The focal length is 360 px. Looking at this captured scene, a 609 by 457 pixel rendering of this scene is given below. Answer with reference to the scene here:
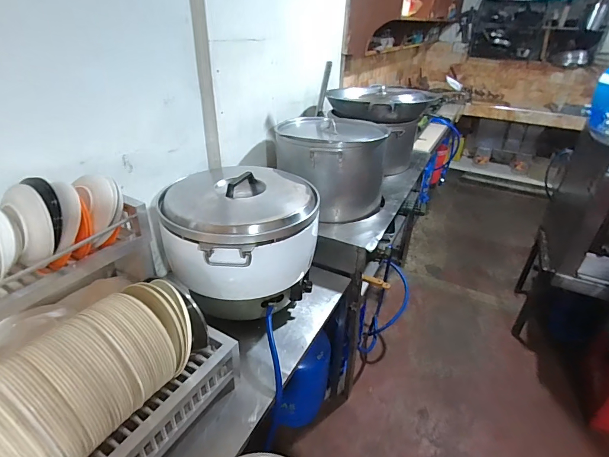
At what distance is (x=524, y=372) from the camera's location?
1.845 meters

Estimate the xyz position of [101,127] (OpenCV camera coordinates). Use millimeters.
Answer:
(-563, -280, 990)

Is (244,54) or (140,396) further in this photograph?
(244,54)

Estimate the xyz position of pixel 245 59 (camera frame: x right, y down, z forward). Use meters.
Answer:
(-0.235, -0.671, 1.416)

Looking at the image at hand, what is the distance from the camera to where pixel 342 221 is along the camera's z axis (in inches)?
62.10

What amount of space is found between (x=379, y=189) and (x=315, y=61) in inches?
36.39

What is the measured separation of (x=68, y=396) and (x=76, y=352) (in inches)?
2.87

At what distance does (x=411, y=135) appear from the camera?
6.408 feet

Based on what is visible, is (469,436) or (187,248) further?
(469,436)

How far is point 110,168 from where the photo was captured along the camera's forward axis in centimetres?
104.8

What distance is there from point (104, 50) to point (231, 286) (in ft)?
2.340

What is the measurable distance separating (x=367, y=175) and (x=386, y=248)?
1.354 feet

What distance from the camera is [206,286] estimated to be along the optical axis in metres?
1.030

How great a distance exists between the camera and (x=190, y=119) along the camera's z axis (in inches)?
50.17

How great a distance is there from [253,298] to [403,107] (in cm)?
128.6

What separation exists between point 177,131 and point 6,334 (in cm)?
75.5

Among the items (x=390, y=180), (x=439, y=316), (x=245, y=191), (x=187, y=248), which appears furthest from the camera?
(x=439, y=316)

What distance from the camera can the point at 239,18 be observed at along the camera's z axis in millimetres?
1644

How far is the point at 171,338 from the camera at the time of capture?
782 millimetres

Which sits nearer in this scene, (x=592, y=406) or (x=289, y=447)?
(x=289, y=447)

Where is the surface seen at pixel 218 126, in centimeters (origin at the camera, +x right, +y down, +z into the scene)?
(-33.7, -39.9, 139.2)

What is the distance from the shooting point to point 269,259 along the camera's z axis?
1.060 m

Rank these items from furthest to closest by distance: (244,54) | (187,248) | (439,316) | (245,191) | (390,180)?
(439,316), (390,180), (244,54), (245,191), (187,248)
